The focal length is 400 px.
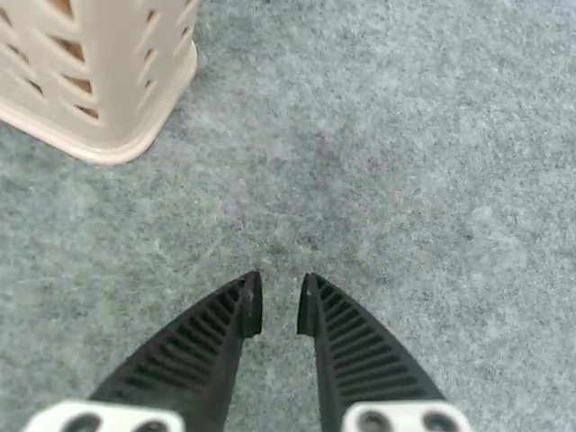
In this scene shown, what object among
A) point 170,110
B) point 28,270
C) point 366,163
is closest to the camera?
point 28,270

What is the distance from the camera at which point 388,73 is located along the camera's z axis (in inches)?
8.38

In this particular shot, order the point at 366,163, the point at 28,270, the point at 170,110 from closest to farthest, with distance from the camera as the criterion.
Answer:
the point at 28,270 → the point at 170,110 → the point at 366,163

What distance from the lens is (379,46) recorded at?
0.216 m

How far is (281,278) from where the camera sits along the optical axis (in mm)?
164

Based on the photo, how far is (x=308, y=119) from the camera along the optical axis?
0.189 meters

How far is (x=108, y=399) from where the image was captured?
7.6 centimetres

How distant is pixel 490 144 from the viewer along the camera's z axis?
0.223m

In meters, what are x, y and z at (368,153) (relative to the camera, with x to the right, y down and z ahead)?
(0.034, -0.030, 0.195)

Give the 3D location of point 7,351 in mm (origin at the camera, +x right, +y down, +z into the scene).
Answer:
(-91, 43, 128)

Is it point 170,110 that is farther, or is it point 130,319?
point 170,110

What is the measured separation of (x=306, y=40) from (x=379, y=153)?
0.218 ft

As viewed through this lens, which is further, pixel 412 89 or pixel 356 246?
pixel 412 89

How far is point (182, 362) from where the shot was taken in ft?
0.293

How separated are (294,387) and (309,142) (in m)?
0.104

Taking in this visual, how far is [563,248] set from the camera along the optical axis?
220 mm

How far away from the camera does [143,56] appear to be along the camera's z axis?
0.116 m

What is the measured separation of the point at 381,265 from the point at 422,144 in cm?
6.9

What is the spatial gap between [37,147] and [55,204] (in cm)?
2.3

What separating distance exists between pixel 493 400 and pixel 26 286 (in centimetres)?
19.1

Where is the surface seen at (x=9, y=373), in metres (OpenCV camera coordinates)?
(-0.090, 0.049, 0.126)

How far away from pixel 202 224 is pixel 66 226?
4.7cm
